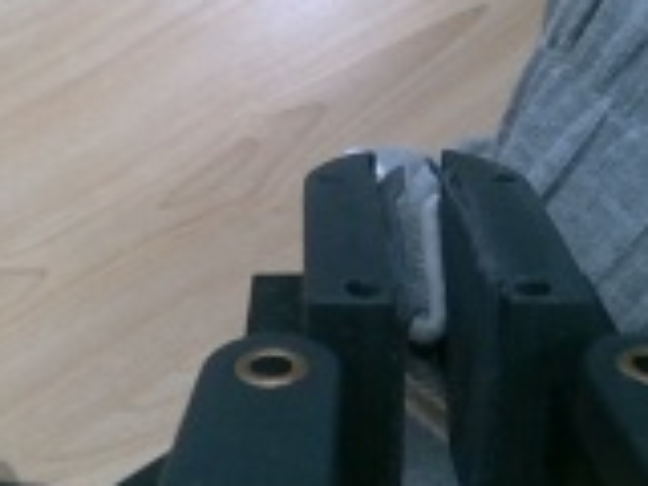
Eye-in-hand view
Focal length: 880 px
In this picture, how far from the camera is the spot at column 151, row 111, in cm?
28.1 centimeters
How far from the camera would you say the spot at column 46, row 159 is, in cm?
27.1 centimeters
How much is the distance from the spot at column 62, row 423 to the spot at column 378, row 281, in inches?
6.4 inches
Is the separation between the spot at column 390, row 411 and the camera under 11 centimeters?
Yep
